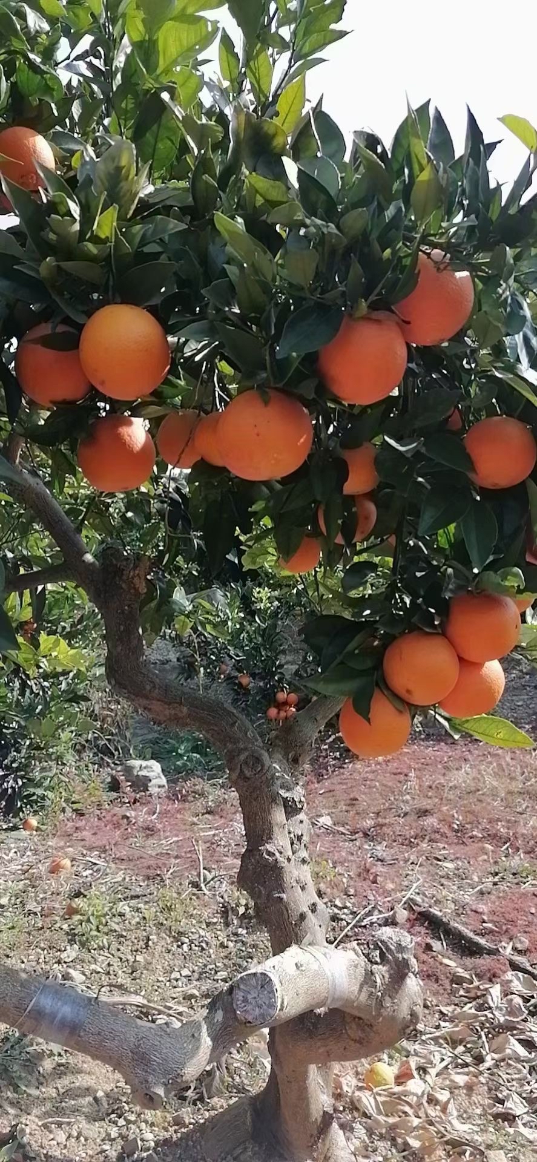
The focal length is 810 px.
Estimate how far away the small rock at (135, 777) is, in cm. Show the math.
Edges: (110, 780), (167, 782)
Physical size ≈ 31.8 cm
Size in the image = √((167 − 110)² + (782 − 780)²) = 57 px
Depth = focal length × physical size / size in the image = 810 × 31.8 / 57 = 451.9 cm
